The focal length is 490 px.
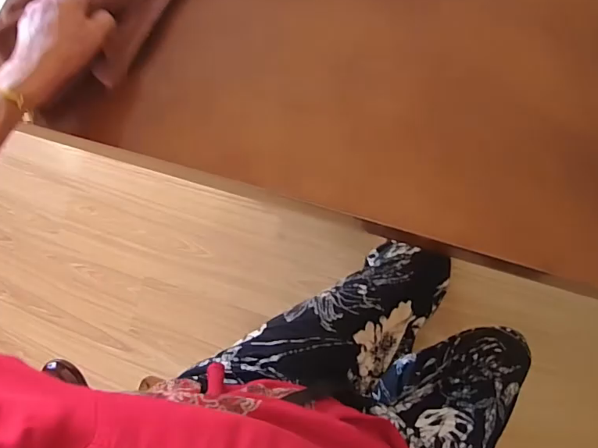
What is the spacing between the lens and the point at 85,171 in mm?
1153

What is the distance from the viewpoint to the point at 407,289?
58.6 centimetres

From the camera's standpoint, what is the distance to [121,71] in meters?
0.418

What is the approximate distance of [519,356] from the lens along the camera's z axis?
593mm

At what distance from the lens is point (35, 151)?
3.888 feet

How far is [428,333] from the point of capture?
101.8 centimetres

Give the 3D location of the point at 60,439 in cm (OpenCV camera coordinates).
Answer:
(-11.2, 10.4, 19.5)

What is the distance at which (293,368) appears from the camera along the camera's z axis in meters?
0.519

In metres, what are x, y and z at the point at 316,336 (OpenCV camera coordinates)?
(0.021, 0.129, 0.545)

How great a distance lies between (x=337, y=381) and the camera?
52.1cm

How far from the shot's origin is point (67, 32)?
351 millimetres
